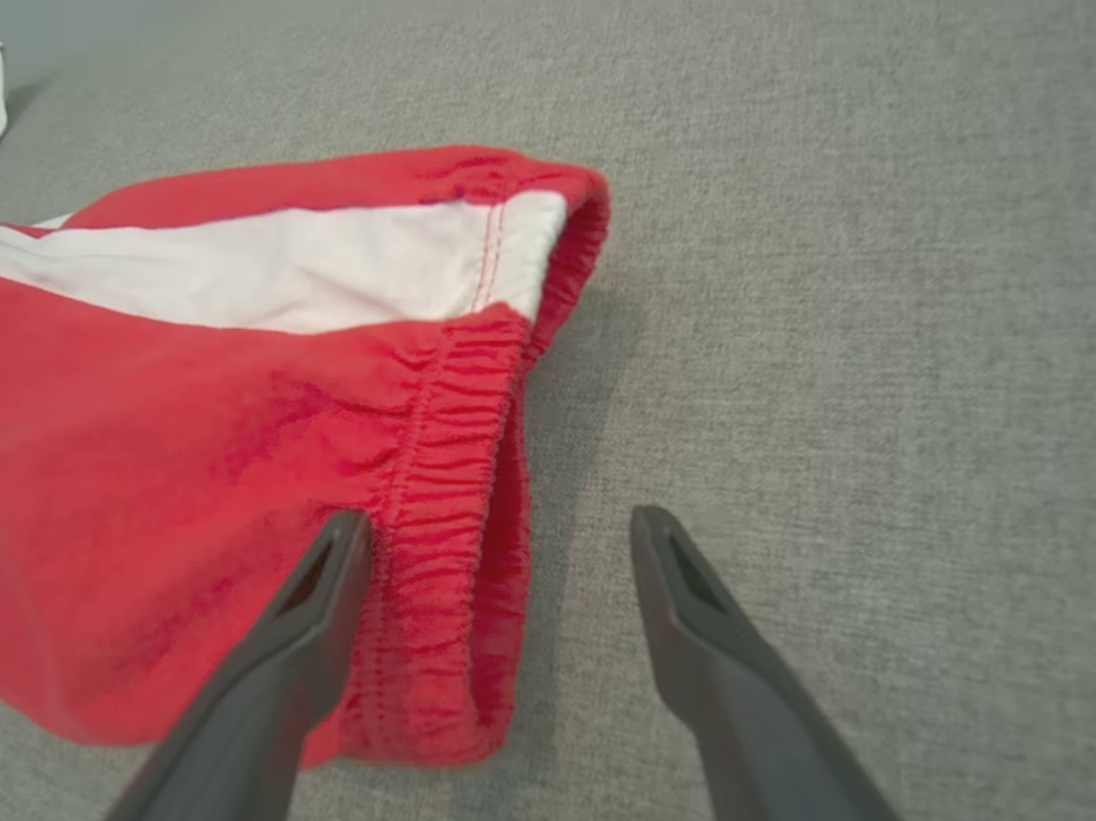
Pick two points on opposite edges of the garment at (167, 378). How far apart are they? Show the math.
True size ≈ 15.4 cm
Endpoints: (96, 744), (208, 171)
Size in pixels = √((208 − 96)² + (744 − 171)²) = 584 px
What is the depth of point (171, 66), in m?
0.311
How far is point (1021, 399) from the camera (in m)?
0.112
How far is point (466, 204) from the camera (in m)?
0.129
